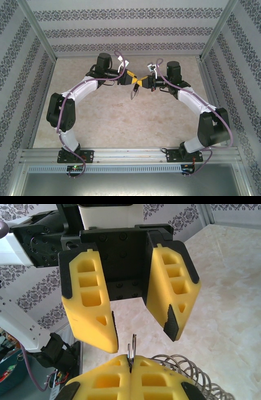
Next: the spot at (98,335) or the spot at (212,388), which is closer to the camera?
spot at (98,335)

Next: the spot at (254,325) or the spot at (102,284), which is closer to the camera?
spot at (102,284)

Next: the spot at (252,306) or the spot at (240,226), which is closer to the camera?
spot at (252,306)

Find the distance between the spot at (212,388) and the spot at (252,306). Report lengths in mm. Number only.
193

